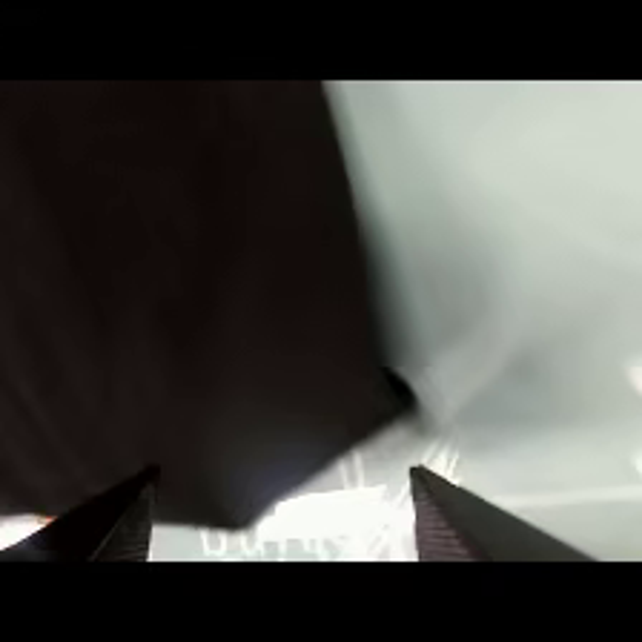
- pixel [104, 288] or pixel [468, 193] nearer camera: pixel [468, 193]
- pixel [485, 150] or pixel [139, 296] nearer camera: pixel [485, 150]
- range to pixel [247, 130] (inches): 6.6
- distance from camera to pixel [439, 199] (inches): 6.0
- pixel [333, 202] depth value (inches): 6.5
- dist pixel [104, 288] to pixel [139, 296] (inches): 0.6
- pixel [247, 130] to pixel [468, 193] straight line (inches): 2.3
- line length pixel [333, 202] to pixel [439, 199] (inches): 1.1
